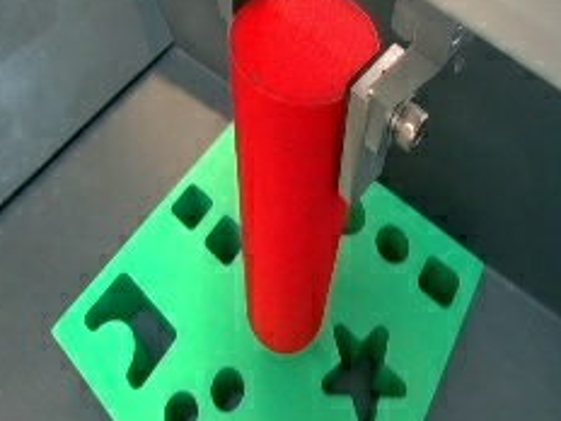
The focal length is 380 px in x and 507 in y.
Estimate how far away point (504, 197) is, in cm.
31.3
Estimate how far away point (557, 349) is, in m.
0.31
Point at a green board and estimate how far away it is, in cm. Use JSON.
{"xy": [163, 337], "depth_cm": 30.9}
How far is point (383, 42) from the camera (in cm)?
32.4
